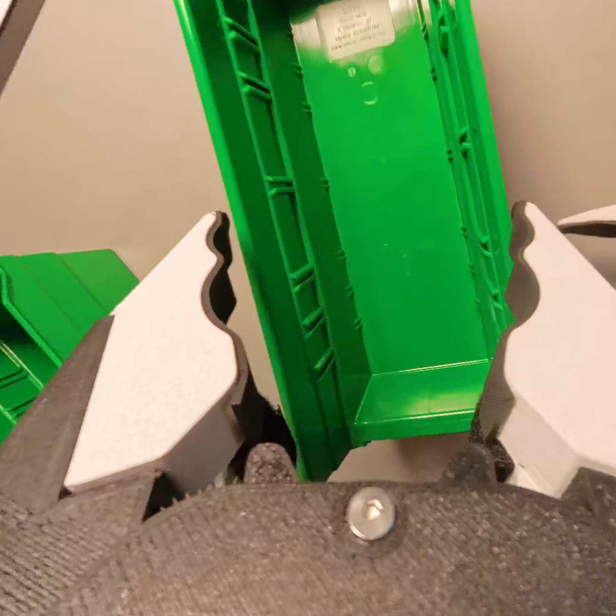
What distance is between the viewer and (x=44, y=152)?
34.0 cm

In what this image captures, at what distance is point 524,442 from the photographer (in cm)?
6.7

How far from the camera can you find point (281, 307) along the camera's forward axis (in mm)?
169

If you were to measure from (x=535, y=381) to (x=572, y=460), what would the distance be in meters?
0.014

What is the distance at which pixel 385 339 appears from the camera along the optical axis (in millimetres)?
229

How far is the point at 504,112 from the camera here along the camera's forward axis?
0.220 m

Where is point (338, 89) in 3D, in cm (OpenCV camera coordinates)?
(1.7, -11.8, 19.8)

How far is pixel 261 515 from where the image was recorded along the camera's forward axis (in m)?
0.057

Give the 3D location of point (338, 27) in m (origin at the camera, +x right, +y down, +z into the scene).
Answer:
(0.017, -0.148, 0.189)

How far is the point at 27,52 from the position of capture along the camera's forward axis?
31.7 centimetres

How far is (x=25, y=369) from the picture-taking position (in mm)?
342

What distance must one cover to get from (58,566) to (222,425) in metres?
0.025

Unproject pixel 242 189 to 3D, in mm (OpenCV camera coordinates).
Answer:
(-23, -45, 149)

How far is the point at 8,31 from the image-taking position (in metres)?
0.316
